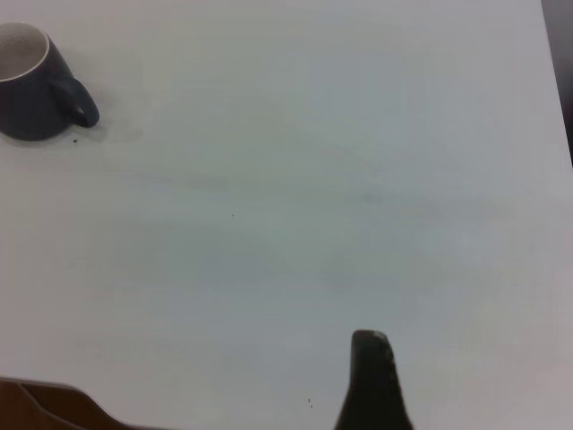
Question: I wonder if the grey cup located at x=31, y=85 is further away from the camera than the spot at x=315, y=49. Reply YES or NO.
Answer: NO

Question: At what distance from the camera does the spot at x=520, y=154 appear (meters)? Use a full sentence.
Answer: Seen from the camera, the spot at x=520, y=154 lies at a depth of 0.565 meters.

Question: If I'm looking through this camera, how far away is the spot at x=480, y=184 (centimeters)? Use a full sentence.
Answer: From the lens, the spot at x=480, y=184 is about 54.7 centimeters away.

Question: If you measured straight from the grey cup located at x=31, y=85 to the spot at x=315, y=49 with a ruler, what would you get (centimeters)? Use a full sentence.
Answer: The actual distance between the grey cup located at x=31, y=85 and the spot at x=315, y=49 is close to 30.6 centimeters.

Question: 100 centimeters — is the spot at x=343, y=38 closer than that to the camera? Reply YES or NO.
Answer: YES

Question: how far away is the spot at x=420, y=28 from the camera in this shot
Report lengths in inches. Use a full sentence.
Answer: From where the picture was taken, the spot at x=420, y=28 is about 25.6 inches away.

